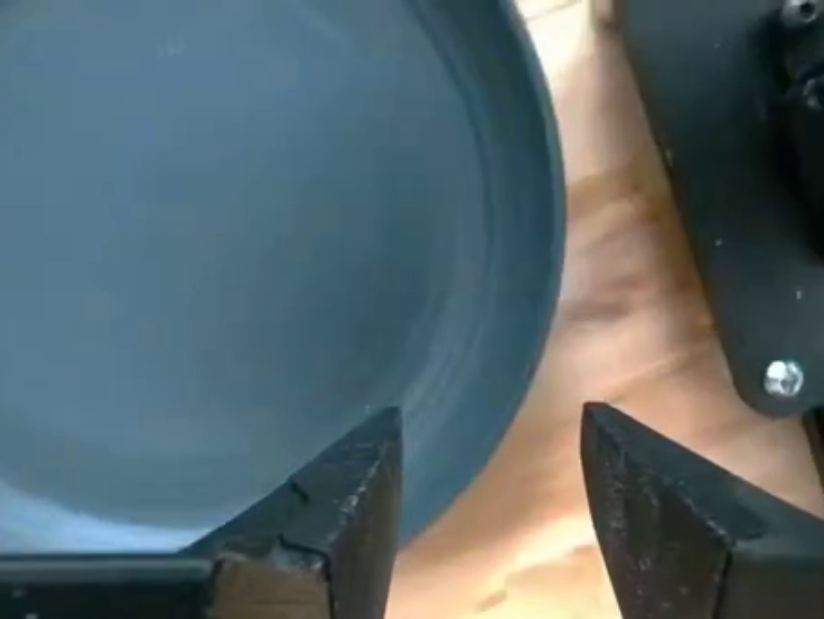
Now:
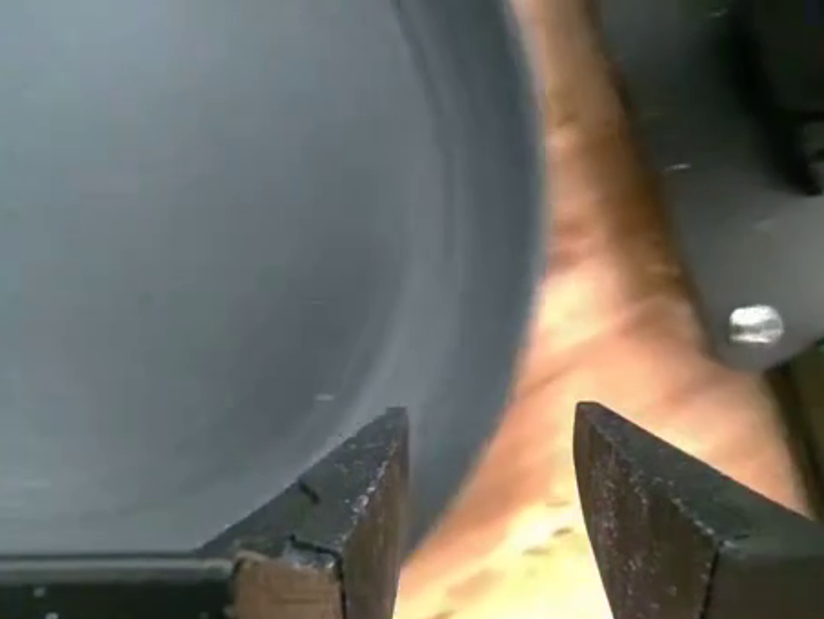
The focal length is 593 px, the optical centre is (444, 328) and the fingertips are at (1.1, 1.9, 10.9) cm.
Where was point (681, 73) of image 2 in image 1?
[731, 158]
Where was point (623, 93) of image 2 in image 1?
[668, 169]
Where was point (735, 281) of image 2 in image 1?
[769, 338]
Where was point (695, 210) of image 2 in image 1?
[728, 269]
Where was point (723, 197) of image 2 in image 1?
[758, 262]
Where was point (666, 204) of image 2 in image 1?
[703, 264]
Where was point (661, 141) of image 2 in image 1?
[702, 210]
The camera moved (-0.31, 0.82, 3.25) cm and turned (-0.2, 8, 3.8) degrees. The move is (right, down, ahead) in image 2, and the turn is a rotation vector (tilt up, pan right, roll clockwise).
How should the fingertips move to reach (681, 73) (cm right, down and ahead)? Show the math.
Match in image 1: (731, 158)
Lens distortion: small
Corrected for the turn = (731, 158) rotated by (0.2, -8, -3.8) degrees = (624, 150)
Shift in y = 150 - 73 = 77 px
Pixels from centre = 150 - 328 = -178 px
Depth = (focal length × move down - pixels from centre × move ahead) / shift = (593 × 0.82 - (-178) × 3.25) / 77 = (486.26 - (-578.5)) / 77 = 1064.76 / 77 = 13.8 cm
Right of the camera = (x - centre x) × depth / focal length = (681 - 444) × 13.8 / 593 = 5.5 cm
Down from the camera = (y - centre y) × depth / focal length = (73 - 328) × 13.8 / 593 = -5.9 cm
From the fingertips = (right, down, depth) - fingertips = (5.5, -5.9, 13.8) - (1.1, 1.9, 10.9) = (4.4, -7.8, 2.9) cm
Is that point where the fingertips would close? no
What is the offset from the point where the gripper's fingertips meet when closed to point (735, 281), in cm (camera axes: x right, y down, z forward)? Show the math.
Match in image 1: (769, 338)
Lens distortion: small
Corrected for the turn = (769, 338) rotated by (0.2, -8, -3.8) degrees = (668, 318)
Shift in x = 668 - 735 = -67 px
Pixels from centre = 668 - 444 = 224 px
Depth = (focal length × move right - pixels from centre × move ahead) / shift = (593 × (-0.31) - 224 × 3.25) / (-67) = (-183.83 - 728) / (-67) = -911.83 / (-67) = 13.6 cm
Right of the camera = (x - centre x) × depth / focal length = (735 - 444) × 13.6 / 593 = 6.7 cm
Down from the camera = (y - centre y) × depth / focal length = (281 - 328) × 13.6 / 593 = -1.1 cm
From the fingertips = (right, down, depth) - fingertips = (6.7, -1.1, 13.6) - (1.1, 1.9, 10.9) = (5.6, -3.0, 2.7) cm
Is that point where the fingertips would close? no
